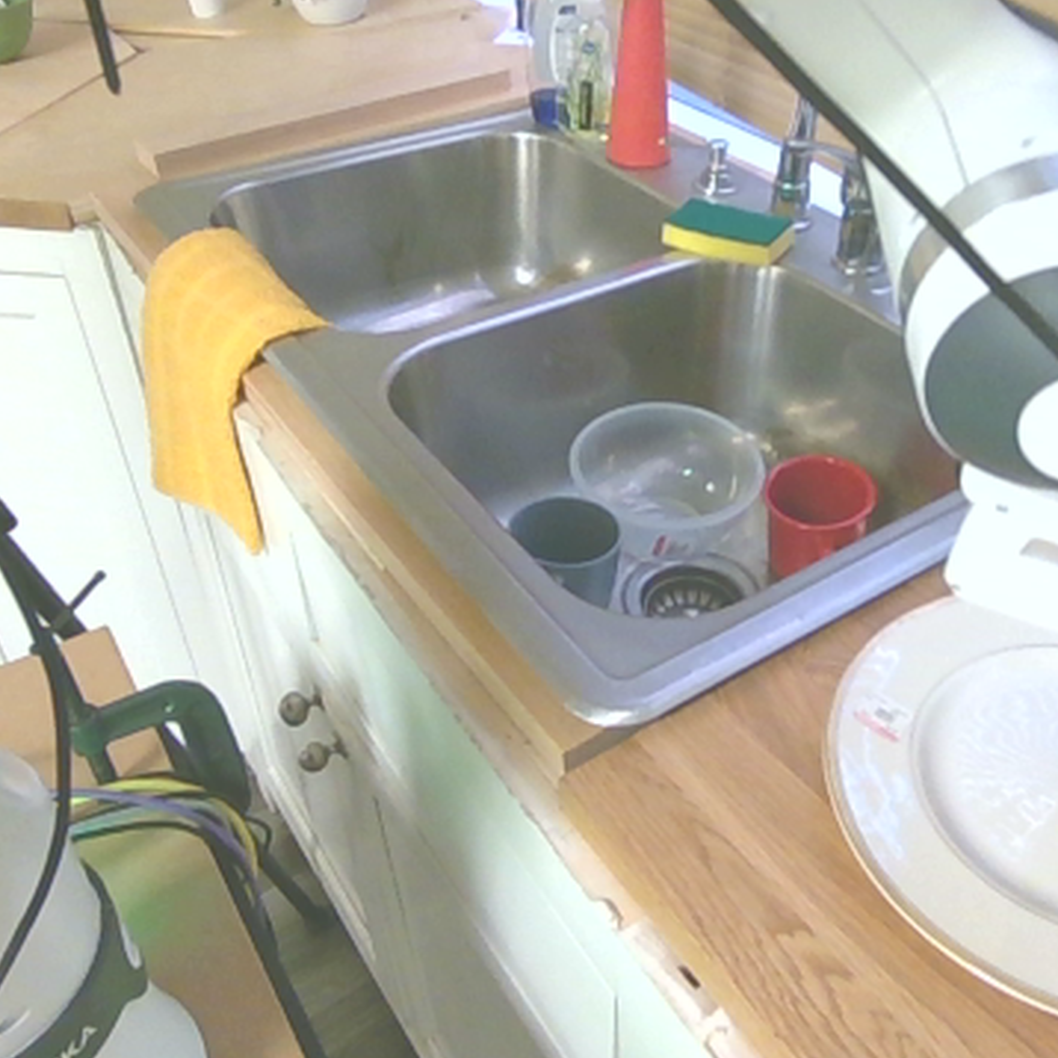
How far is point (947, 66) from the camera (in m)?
0.387
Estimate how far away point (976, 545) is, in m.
0.476
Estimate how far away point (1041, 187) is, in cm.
33.0
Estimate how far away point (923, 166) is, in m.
0.376
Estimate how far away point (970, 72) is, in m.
0.385
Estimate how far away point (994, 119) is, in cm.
36.4
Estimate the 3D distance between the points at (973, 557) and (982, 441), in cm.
15.3
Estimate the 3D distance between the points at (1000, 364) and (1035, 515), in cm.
14.9
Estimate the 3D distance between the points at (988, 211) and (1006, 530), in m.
0.170
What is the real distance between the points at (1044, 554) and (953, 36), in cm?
20.5
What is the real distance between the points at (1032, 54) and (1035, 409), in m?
0.133
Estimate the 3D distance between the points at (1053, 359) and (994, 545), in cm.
17.4
